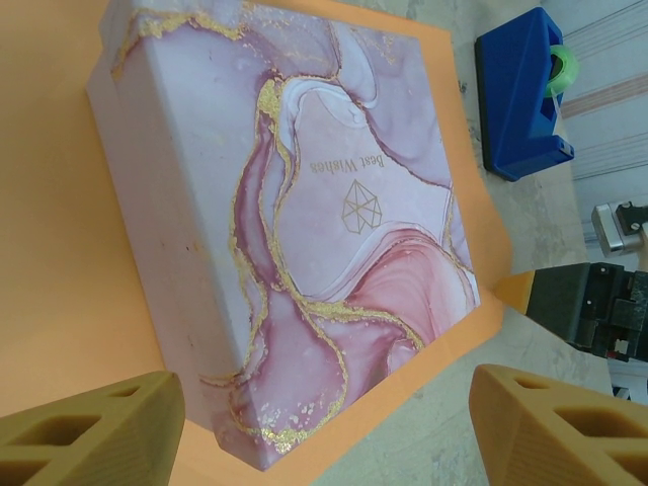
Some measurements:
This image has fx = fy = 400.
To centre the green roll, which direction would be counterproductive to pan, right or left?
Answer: left
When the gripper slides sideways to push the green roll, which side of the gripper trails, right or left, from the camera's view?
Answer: left
